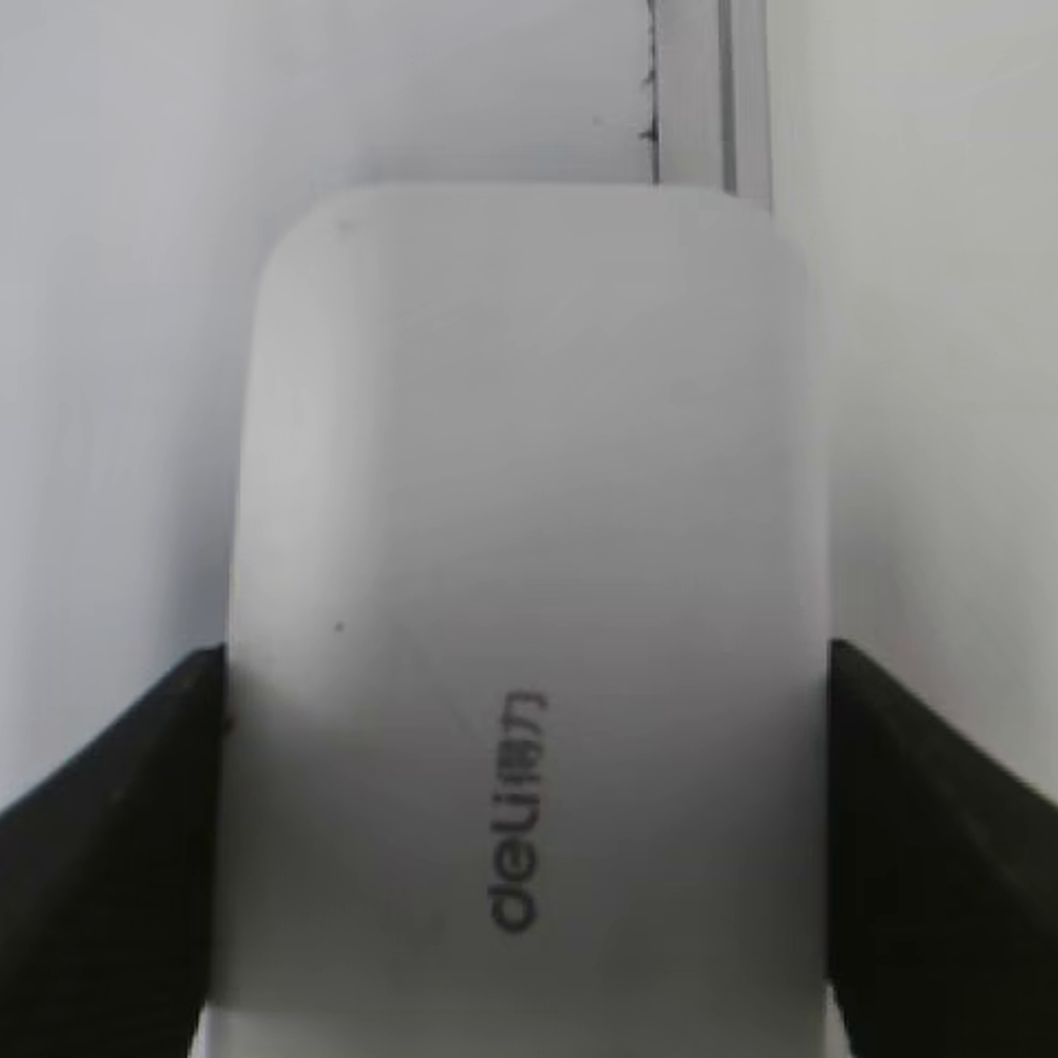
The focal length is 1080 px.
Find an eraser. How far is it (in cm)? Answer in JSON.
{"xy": [525, 549], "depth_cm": 10.7}
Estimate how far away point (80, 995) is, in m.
0.07
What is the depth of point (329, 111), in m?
0.18
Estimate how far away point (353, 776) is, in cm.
10.4
